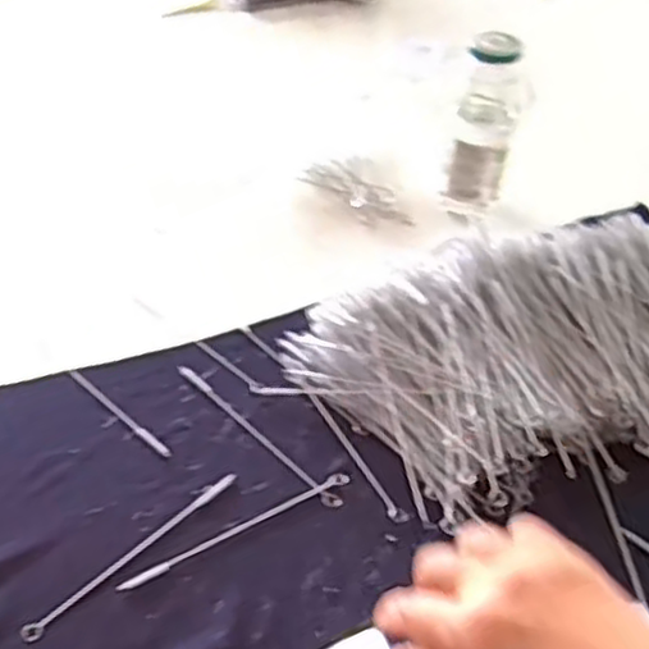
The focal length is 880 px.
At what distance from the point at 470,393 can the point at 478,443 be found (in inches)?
1.64

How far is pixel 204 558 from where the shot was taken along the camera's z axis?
1.839ft

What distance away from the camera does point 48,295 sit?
722 mm

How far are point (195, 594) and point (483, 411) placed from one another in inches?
8.99

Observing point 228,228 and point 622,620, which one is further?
point 228,228

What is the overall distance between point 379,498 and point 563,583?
248 millimetres

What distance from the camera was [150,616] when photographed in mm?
530

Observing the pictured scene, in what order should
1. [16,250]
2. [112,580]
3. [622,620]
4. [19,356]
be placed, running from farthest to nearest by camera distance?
[16,250], [19,356], [112,580], [622,620]

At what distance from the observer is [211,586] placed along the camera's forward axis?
0.55 metres

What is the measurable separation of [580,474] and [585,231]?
222 millimetres

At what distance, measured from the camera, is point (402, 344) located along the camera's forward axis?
0.66m

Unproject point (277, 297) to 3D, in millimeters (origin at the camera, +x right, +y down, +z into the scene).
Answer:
(-40, -22, 731)

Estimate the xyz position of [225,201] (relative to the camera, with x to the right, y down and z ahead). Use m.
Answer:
(-0.094, -0.117, 0.837)

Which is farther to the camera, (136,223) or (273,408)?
(136,223)

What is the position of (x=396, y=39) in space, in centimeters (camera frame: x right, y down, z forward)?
(8.6, -34.7, 109.8)

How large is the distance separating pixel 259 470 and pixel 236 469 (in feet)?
0.05

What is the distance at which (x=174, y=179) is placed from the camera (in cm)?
85.7

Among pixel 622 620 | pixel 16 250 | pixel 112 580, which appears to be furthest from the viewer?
pixel 16 250

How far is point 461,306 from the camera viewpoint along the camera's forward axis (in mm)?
673

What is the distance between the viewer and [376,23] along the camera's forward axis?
1115 mm

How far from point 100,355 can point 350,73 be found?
48.2 cm

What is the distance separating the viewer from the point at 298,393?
0.66m

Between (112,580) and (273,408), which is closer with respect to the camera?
(112,580)
